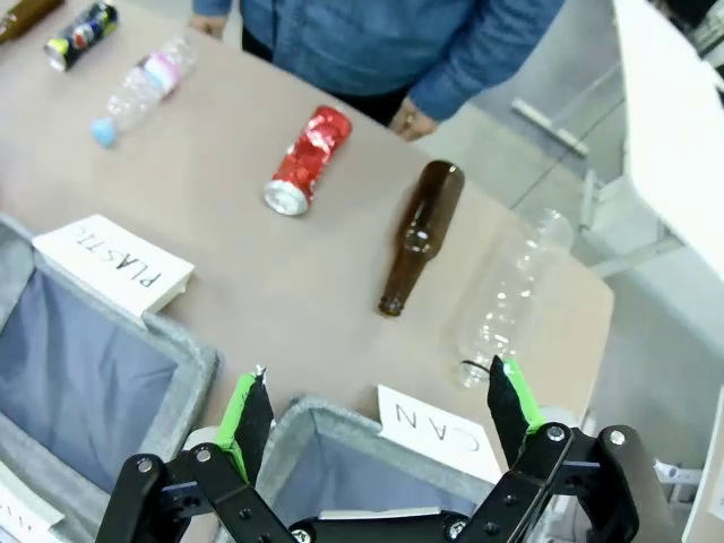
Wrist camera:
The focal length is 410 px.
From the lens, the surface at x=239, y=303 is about 36 cm away.
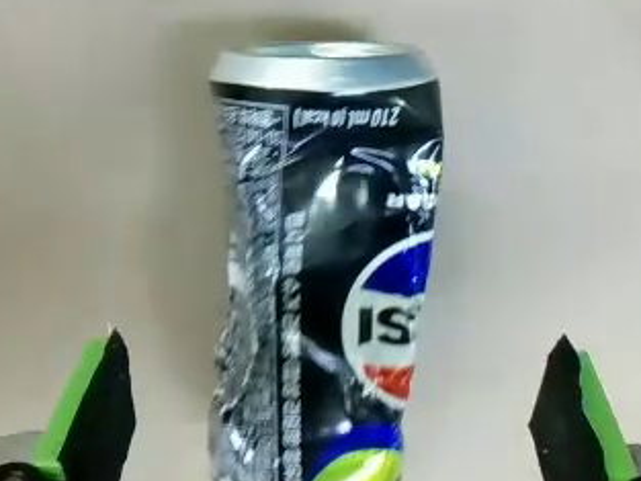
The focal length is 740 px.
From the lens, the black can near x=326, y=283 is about 15 cm away.
